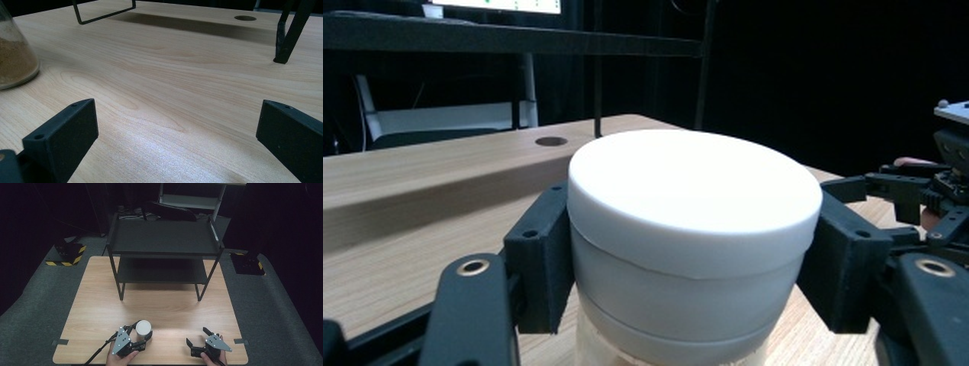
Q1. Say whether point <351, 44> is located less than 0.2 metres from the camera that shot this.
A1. yes

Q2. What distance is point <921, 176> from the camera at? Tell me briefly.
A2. Measured from the camera, point <921, 176> is 0.214 metres away.

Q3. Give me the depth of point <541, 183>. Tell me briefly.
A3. The z-distance from the camera to point <541, 183> is 0.273 metres.

